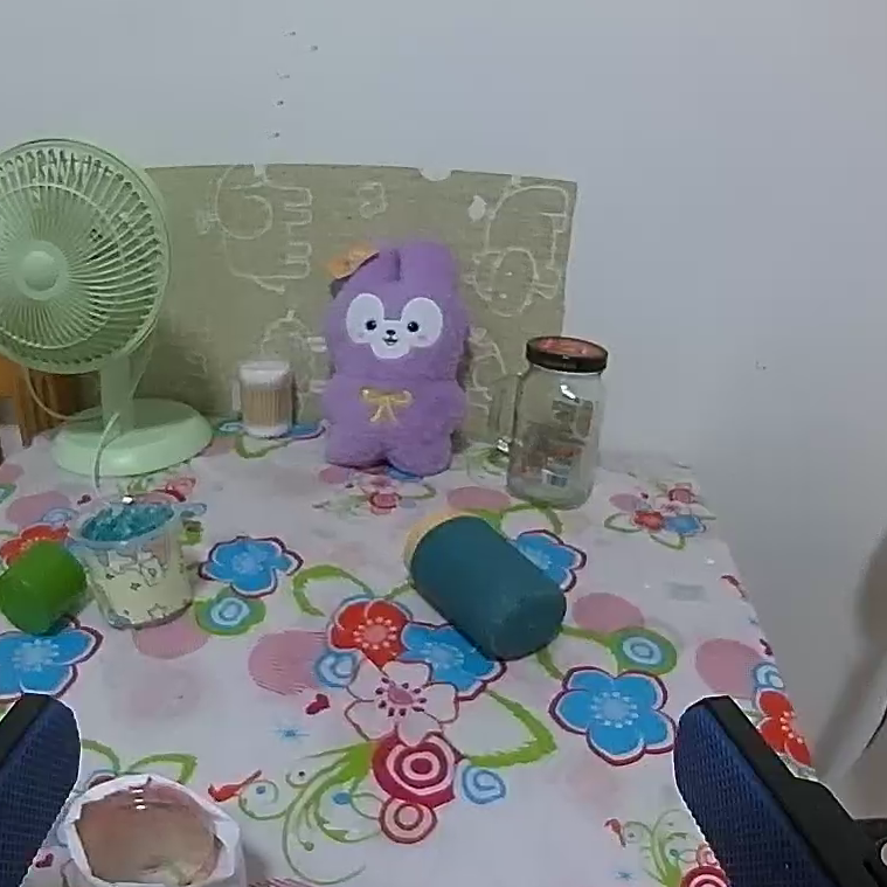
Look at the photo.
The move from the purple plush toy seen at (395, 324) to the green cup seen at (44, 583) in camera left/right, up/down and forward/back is 239 mm left, 220 mm down and 220 mm back.
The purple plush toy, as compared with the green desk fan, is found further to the right in the image.
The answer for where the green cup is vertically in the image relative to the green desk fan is down.
